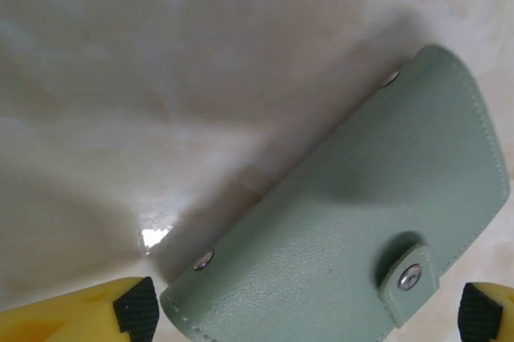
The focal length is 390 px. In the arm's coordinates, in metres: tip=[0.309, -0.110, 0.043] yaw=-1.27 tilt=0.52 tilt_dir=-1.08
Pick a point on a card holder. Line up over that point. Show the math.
Card holder: pixel (351, 254)
Where the gripper would land: (287, 273)
Offset right in the picture ≈ 0.021 m
Offset up in the picture ≈ -0.001 m
Picture right, in the arm's axes = (cos(yaw), sin(yaw)) = (cos(-1.27), sin(-1.27)) = (0.296, -0.955)
Picture up, in the arm's axes = (-sin(yaw), cos(yaw)) = (0.955, 0.296)
Move = offset right × picture right + offset up × picture up = 0.021 × (0.296, -0.955) + (-0.001) × (0.955, 0.296) = (0.005, -0.020) m
Goal = tip + move = (0.309, -0.110) + (0.005, -0.020) = (0.314, -0.130) m
Length of the move = √(0.005² + (-0.020)²) = 0.021 m
Lined up before the move (within 0.02 m)? 0.021 ≥ 0.02, so no
